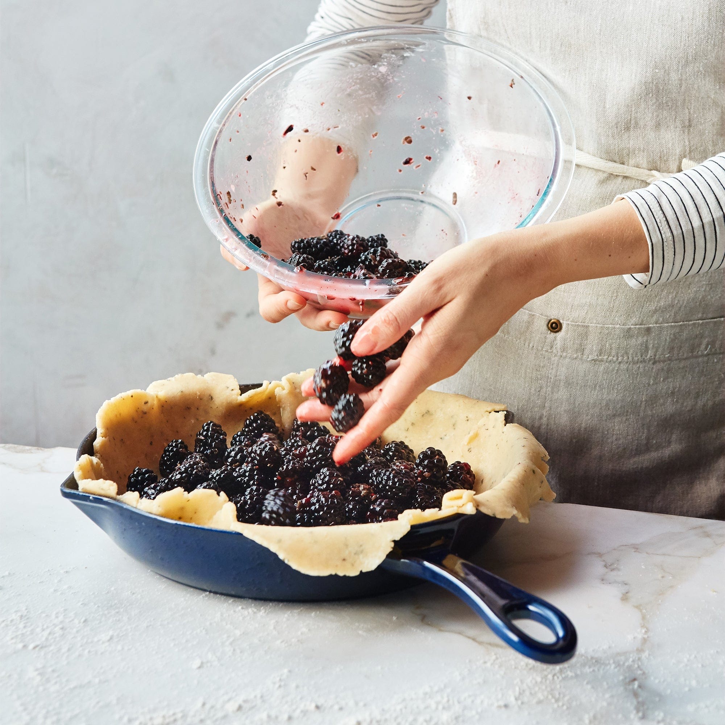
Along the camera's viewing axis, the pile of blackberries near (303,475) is 67 cm out.
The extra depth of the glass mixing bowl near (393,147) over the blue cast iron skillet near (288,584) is 13 cm.
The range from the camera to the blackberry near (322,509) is 61 cm.
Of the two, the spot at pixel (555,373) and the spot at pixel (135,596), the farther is the spot at pixel (555,373).
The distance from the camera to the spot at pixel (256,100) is 68 cm.
